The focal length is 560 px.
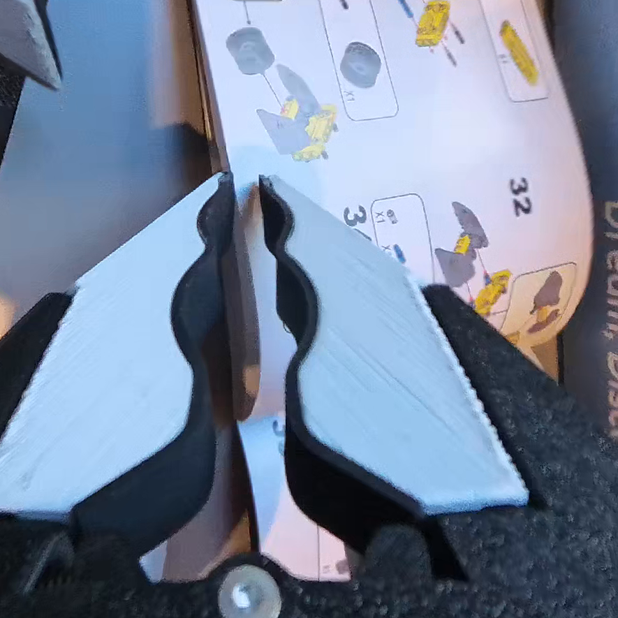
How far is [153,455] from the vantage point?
0.069 meters

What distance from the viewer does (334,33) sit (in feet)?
0.542

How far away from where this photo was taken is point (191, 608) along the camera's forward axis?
0.054 metres

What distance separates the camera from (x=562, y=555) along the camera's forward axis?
0.217ft

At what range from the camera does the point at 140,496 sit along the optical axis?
0.222ft

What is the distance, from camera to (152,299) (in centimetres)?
9.2

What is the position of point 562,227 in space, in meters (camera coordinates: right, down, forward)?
(0.084, -0.030, 0.200)

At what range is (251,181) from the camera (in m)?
0.151

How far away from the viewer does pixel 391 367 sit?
0.085m

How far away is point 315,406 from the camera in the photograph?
78 mm
